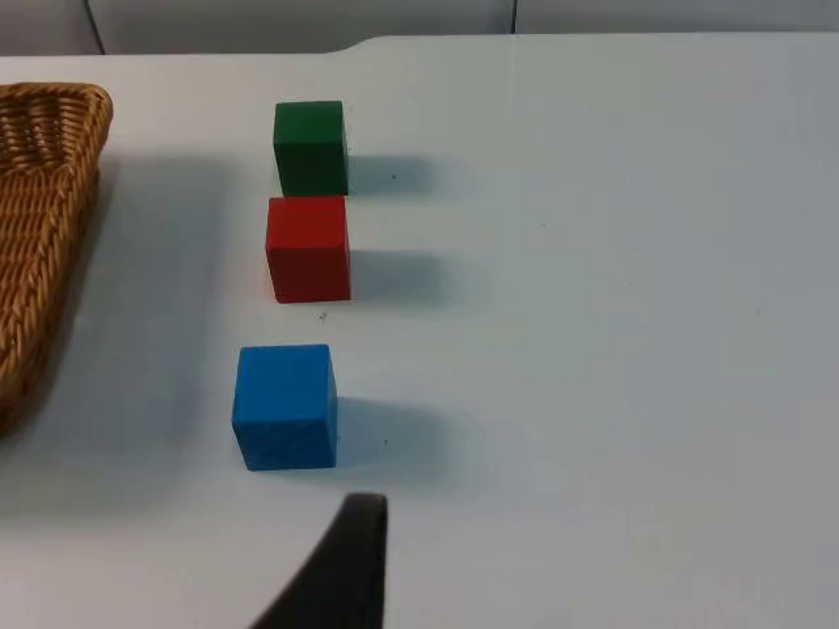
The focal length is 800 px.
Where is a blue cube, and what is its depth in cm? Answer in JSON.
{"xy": [285, 405], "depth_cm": 41.9}
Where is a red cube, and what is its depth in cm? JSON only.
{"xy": [310, 248], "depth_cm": 49.7}
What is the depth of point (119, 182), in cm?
62.9
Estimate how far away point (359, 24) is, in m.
0.807
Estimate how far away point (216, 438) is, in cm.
46.7
